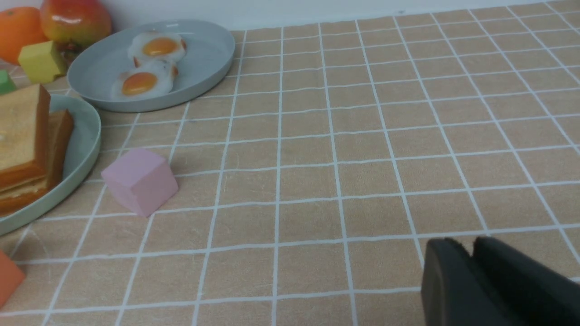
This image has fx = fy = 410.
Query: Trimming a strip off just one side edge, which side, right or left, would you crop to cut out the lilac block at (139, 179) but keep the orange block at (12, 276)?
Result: right
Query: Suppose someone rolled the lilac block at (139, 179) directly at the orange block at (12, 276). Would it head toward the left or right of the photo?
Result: left
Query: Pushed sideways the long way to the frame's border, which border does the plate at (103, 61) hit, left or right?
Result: right
